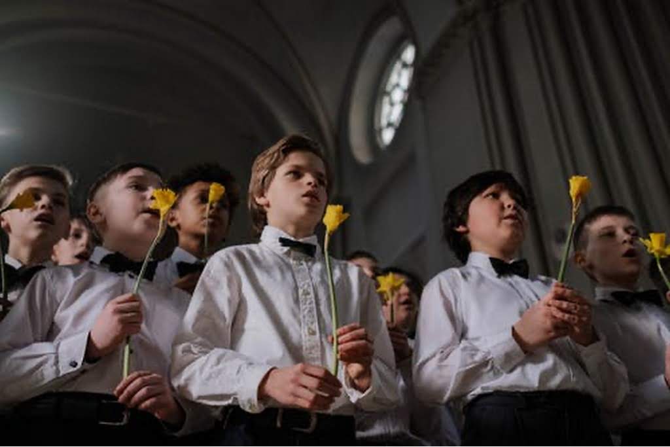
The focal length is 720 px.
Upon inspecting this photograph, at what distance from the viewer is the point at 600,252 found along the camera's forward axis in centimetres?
289

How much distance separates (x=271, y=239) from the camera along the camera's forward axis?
2242 millimetres

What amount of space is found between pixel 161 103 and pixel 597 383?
9.16 metres

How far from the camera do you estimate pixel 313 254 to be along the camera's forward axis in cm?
221

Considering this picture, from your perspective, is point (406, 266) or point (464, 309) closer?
point (464, 309)

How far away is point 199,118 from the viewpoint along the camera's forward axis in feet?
34.8

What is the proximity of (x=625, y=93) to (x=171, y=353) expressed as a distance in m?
3.69

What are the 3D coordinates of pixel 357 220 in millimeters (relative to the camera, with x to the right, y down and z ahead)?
(286, -33, 9070)

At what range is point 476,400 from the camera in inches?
84.4

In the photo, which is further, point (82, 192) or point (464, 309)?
point (82, 192)

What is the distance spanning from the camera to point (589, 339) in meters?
2.20

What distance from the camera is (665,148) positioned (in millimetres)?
4398

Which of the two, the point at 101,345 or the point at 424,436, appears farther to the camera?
the point at 424,436

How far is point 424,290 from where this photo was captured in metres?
2.43

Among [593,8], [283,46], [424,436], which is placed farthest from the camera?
[283,46]

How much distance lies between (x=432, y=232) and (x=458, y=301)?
421 centimetres

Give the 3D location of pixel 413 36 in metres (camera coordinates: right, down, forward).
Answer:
(0.77, -1.83, 6.98)

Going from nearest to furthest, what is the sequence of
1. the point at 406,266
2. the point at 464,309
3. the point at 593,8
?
the point at 464,309 < the point at 593,8 < the point at 406,266

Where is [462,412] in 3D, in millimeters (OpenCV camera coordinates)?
(410, 610, 2307)

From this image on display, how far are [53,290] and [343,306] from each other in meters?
0.88

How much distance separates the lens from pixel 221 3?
9070mm

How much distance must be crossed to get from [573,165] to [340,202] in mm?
4875

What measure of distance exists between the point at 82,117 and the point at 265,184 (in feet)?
28.1
